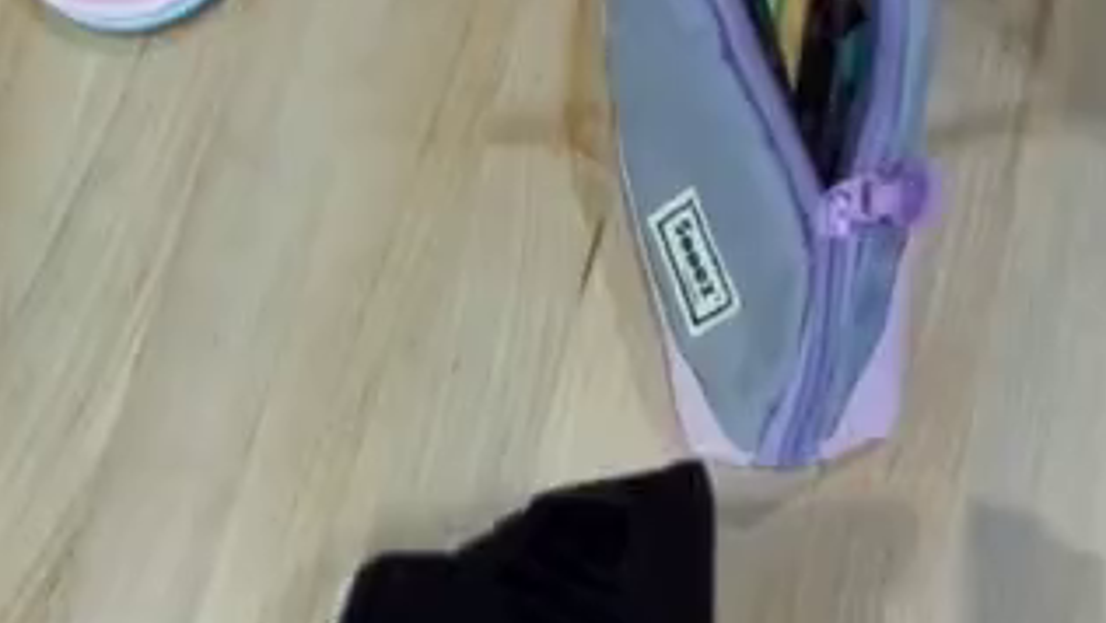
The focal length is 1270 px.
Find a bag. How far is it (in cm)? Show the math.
Pixel: (771, 82)
Edge pixels: (617, 117), (922, 117)
Apparent size = 922 − 617 = 305 px
True size ≈ 9.1 cm
Depth = focal length × true size / apparent size = 1270 × 9.1 / 305 = 37.9 cm
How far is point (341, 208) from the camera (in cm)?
43.5
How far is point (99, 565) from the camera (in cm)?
41.1
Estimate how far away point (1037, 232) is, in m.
0.44
